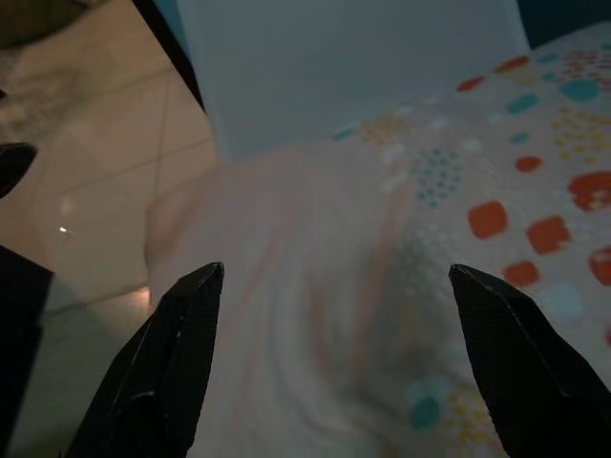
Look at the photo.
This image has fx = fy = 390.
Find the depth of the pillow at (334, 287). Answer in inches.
Maybe 12.4 inches.
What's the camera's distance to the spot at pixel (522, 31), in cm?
It's about 45.7 centimeters away.
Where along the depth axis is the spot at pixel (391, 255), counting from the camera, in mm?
Depth: 314 millimeters.
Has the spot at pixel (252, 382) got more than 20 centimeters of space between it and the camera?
Yes
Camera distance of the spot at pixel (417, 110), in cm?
It's roughly 41.3 centimeters from the lens.
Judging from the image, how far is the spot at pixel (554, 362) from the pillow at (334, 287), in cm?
Around 24.7 centimeters, point to point.
